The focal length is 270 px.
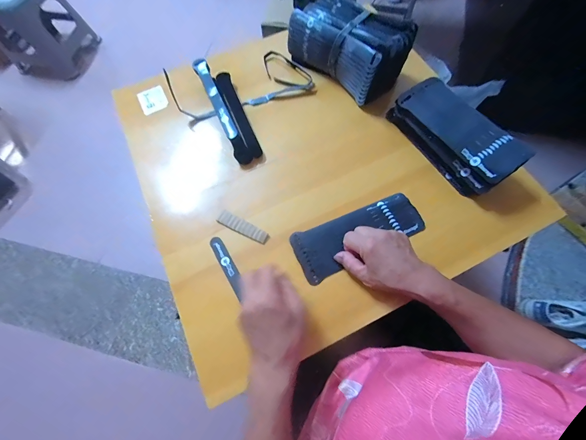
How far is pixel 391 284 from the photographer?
33.6cm

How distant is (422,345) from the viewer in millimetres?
483

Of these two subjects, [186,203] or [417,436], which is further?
[186,203]

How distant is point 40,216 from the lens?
1.152 meters

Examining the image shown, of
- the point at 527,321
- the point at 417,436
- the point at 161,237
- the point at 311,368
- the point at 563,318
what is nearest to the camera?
the point at 417,436

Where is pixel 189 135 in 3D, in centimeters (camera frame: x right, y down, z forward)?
(-18.9, -15.5, 49.2)

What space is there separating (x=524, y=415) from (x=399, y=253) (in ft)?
0.590

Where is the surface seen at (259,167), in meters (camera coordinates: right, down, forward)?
(-0.058, -0.091, 0.465)

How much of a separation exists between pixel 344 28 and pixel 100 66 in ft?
6.766

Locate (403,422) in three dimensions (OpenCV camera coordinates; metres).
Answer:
(0.094, 0.173, 0.230)

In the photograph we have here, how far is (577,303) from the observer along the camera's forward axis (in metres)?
0.737

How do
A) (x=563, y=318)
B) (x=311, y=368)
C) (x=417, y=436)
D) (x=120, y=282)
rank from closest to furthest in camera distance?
1. (x=417, y=436)
2. (x=311, y=368)
3. (x=563, y=318)
4. (x=120, y=282)

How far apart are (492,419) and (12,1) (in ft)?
5.906

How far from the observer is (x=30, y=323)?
84.8 cm

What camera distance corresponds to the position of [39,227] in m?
1.111

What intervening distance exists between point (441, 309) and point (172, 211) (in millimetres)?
407

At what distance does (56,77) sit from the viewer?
52.25 inches

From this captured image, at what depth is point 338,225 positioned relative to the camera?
0.415 metres

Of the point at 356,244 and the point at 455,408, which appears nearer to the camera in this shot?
the point at 455,408

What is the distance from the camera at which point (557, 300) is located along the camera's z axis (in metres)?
0.753

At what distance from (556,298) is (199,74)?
107.2cm

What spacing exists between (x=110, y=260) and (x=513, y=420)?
1169 mm
